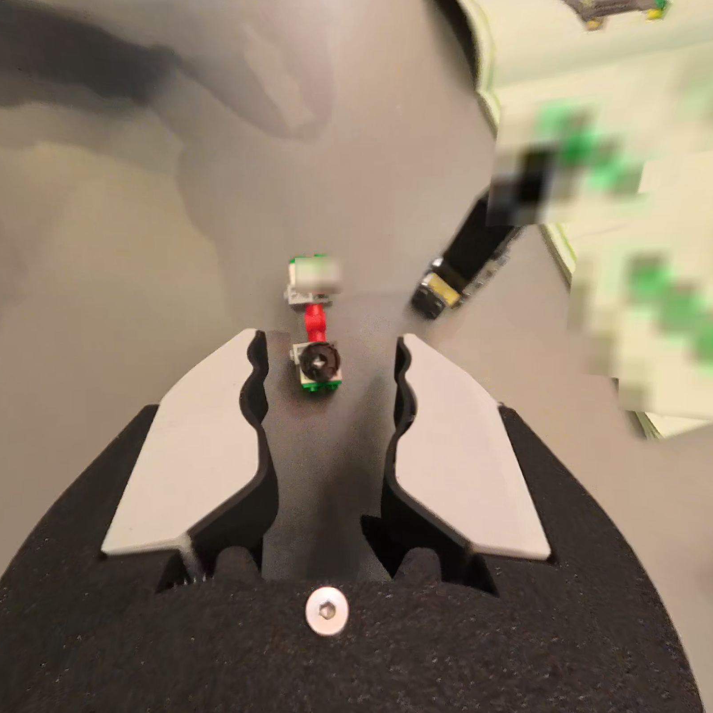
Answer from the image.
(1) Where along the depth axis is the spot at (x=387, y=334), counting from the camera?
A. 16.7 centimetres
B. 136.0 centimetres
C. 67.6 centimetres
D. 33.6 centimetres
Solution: A.
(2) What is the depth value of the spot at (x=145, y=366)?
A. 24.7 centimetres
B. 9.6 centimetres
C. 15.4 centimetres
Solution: C.
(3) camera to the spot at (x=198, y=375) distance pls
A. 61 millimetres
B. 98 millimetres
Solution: B.
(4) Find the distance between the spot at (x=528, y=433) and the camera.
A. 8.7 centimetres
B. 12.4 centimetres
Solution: A.
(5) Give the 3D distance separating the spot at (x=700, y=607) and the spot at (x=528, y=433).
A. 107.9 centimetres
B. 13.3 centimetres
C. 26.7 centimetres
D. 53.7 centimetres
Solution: B.
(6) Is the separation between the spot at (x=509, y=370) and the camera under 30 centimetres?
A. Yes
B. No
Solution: A.
